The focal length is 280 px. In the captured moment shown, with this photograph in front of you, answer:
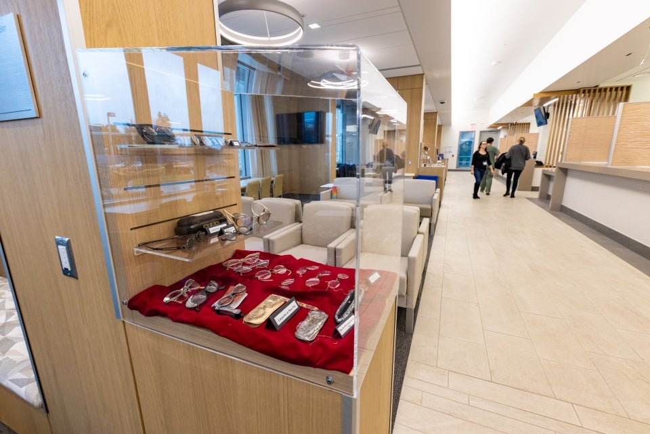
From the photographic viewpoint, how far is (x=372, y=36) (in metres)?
4.49

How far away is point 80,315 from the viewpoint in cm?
107

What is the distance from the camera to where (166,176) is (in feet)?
3.49

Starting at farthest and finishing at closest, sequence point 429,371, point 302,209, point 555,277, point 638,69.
point 638,69 > point 555,277 > point 429,371 > point 302,209

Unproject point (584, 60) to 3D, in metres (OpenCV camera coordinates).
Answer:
(4.79, -2.89, 5.23)

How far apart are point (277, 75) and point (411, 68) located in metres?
6.08

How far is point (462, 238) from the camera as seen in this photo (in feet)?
15.0

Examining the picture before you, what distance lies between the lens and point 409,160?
7.06 metres

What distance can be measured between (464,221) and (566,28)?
179 inches

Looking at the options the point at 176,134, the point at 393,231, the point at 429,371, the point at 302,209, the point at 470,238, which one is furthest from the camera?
the point at 470,238

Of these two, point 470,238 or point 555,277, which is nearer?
point 555,277

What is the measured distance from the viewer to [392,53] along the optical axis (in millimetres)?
5258

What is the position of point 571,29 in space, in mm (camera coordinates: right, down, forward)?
(4893, -3722, 5629)

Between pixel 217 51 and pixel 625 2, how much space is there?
20.2ft

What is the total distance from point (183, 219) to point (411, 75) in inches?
276

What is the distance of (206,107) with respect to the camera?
1.18 metres

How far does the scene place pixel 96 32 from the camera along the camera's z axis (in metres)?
0.84

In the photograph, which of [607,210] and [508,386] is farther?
[607,210]

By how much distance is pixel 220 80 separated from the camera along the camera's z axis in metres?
1.18

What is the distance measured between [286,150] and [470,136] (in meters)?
18.4

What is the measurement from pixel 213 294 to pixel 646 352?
297 centimetres

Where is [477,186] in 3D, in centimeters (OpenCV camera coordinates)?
(432, -85, 801)

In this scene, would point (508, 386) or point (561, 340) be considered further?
point (561, 340)
